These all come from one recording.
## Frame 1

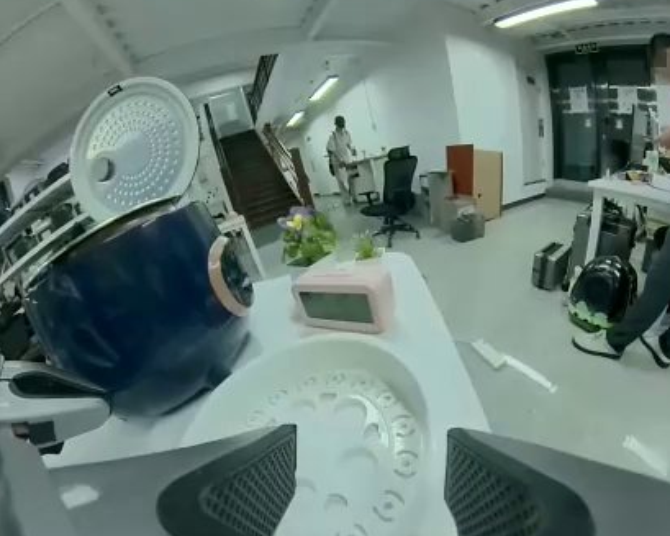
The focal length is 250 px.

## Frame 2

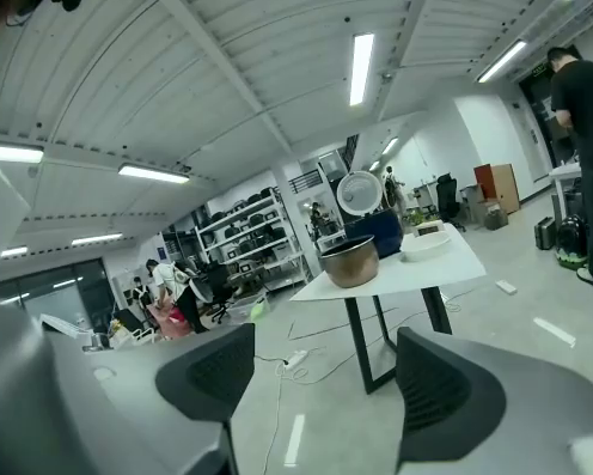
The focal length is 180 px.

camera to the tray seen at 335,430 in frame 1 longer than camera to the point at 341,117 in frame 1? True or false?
False.

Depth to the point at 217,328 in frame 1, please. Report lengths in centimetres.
~27.2 centimetres.

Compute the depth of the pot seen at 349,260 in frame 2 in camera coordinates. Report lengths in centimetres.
~59.0 centimetres.

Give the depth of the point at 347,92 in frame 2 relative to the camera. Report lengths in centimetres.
~243.7 centimetres.

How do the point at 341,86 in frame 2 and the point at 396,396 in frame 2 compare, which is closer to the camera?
The point at 396,396 in frame 2.

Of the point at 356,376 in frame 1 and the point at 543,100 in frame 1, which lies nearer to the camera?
The point at 356,376 in frame 1.

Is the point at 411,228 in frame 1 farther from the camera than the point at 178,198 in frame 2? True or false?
False.

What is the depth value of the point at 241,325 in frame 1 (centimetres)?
~31.7 centimetres.

